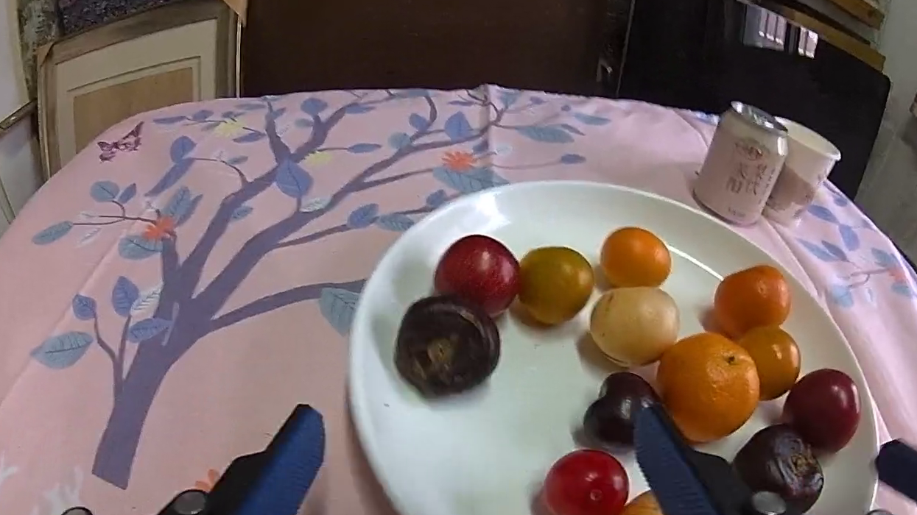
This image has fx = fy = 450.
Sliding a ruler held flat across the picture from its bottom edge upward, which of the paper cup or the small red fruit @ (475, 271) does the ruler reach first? The small red fruit
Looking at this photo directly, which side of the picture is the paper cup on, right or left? Right
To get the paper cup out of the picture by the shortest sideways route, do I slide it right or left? Right
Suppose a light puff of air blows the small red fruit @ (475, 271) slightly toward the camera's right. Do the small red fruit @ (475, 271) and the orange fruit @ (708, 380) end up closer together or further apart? Closer together
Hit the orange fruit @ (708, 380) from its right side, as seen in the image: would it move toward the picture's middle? Yes
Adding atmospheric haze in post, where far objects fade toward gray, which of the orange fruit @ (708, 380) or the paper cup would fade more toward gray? The paper cup
